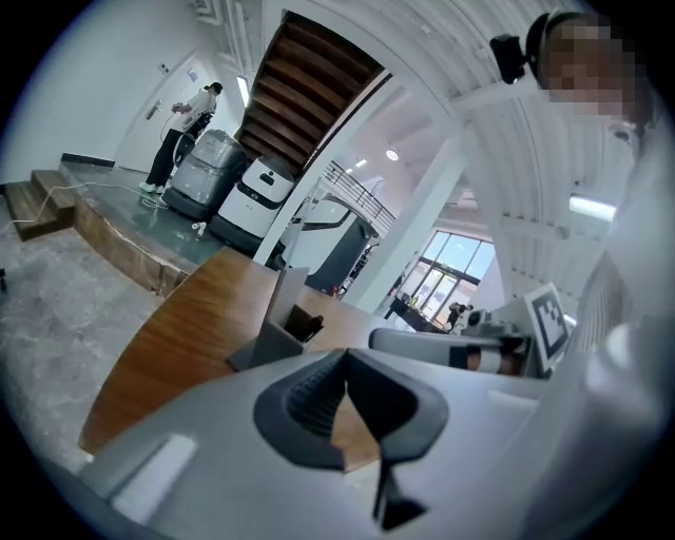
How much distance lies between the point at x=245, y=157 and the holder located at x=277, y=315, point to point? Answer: 2418 millimetres.
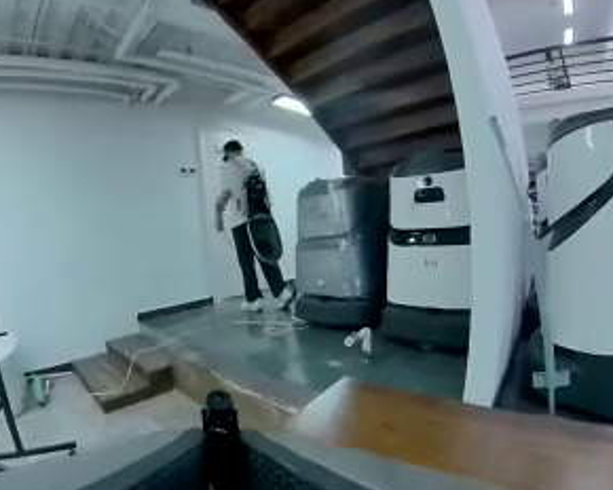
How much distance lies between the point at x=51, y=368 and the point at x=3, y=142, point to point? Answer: 2007 millimetres.
